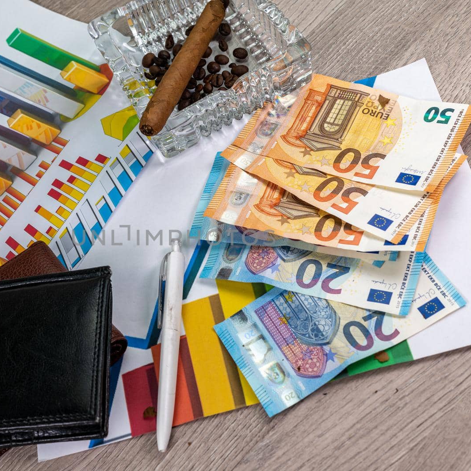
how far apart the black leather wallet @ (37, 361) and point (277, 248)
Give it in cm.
16.8 cm
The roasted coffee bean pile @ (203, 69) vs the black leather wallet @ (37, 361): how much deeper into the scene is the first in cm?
10.6 cm
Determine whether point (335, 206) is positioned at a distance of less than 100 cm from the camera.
yes
